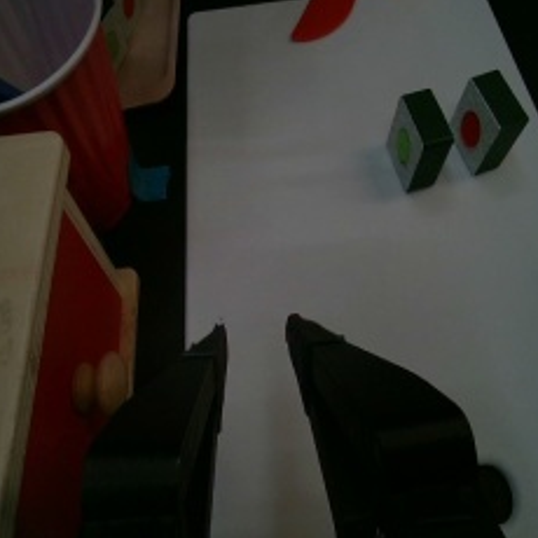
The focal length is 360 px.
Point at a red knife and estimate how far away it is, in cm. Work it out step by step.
Location: (326, 8)
Edge pixels: (311, 0), (344, 18)
Span in the image = √((344 − 311)² + (18 − 0)²) = 38 px
Real span ≈ 3.3 cm
Distance from the camera = focal length × real span / span in the image = 360 × 3.3 / 38 = 31.3 cm
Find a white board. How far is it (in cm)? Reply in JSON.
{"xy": [302, 199], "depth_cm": 25.1}
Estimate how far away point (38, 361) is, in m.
0.13
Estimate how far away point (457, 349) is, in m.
0.21
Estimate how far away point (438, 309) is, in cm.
21.6
